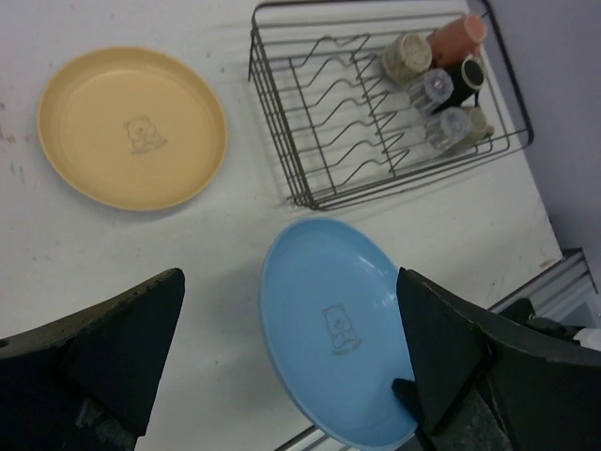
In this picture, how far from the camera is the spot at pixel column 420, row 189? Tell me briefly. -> The spot at pixel column 420, row 189 is at a depth of 0.605 m.
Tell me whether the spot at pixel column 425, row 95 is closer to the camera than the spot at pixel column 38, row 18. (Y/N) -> N
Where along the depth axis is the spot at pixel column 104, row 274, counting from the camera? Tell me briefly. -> In camera coordinates, the spot at pixel column 104, row 274 has a depth of 0.413 m.
